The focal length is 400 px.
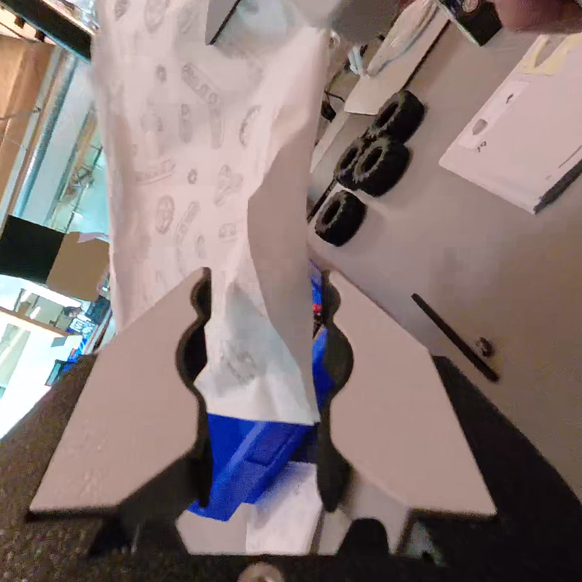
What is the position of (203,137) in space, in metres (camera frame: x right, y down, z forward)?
(-0.039, -0.066, 0.175)

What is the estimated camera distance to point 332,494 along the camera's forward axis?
7.3cm

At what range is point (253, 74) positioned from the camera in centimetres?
16.2

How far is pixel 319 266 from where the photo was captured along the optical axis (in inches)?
17.89

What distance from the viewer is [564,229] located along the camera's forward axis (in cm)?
22.7

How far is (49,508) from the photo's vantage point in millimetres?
58

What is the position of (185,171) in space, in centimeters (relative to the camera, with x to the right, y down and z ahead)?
(-4.9, -5.3, 18.0)

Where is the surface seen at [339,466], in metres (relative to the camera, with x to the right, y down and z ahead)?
(0.008, 0.031, 0.070)

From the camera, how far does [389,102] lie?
439mm

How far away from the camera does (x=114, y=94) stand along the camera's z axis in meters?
0.205

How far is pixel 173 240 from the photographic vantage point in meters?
0.181

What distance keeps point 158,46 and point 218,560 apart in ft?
0.680

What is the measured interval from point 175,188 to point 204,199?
21mm

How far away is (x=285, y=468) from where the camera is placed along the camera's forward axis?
0.322m
